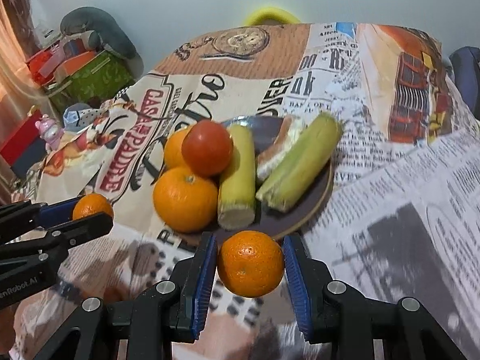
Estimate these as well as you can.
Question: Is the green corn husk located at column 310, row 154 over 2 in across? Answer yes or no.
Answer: No

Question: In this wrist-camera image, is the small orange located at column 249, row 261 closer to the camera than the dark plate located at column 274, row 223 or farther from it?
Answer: Closer

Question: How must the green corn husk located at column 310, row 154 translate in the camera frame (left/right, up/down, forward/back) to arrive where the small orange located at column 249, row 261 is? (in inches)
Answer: 2 in left / 2 in down / 5 in back

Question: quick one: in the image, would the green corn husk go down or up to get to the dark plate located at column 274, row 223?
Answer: Down

